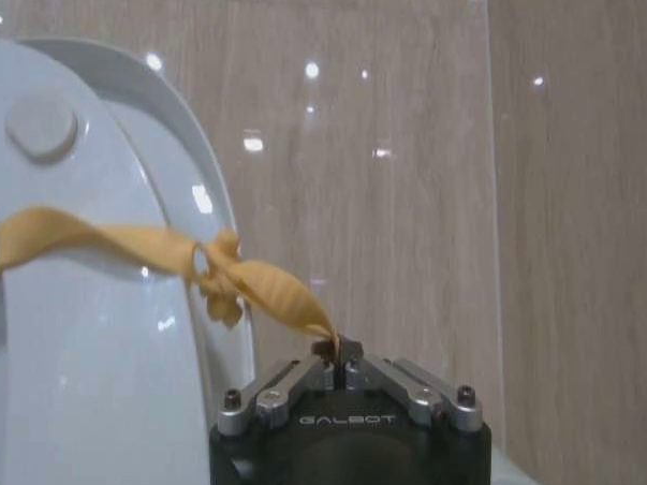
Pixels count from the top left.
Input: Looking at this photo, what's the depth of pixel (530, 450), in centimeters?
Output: roughly 42.1 centimeters
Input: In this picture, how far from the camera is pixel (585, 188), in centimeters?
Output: roughly 37.9 centimeters
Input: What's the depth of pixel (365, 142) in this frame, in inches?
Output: roughly 20.0 inches
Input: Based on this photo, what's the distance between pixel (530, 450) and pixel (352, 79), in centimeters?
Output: roughly 44.9 centimeters
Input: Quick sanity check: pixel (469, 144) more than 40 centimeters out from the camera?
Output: yes
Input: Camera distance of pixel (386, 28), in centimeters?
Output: roughly 54.3 centimeters
